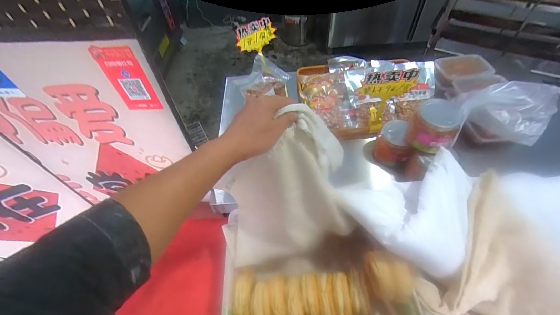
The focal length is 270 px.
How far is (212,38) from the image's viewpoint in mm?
2570

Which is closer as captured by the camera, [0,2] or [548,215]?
[0,2]

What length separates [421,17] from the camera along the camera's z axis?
1.422 m

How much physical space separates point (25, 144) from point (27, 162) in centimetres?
11.2

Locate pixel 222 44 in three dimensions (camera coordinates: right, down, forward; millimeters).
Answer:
(-568, -1110, 2615)

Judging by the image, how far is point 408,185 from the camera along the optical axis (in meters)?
0.677

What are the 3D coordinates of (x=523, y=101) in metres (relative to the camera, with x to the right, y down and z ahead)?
(0.660, -0.152, 0.719)

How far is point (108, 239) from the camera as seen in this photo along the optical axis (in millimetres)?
230

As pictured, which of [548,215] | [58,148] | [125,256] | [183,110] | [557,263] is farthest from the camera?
[183,110]

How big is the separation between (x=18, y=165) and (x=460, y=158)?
1381 mm

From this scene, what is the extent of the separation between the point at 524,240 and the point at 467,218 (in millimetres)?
123

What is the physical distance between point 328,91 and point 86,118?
0.719 meters

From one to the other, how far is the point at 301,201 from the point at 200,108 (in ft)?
6.585

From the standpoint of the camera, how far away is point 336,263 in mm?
701

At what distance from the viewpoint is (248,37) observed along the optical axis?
956mm

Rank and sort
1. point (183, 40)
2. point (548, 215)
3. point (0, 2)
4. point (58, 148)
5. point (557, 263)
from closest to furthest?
point (0, 2)
point (557, 263)
point (548, 215)
point (58, 148)
point (183, 40)

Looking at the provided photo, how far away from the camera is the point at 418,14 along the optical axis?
142.3 centimetres

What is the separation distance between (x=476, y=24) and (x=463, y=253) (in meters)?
1.250

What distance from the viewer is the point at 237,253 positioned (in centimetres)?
64.2

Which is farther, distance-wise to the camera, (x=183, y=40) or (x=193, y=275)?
(x=183, y=40)

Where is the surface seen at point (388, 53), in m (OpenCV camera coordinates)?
(0.652, -0.622, 1.588)

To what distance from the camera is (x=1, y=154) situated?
0.733m
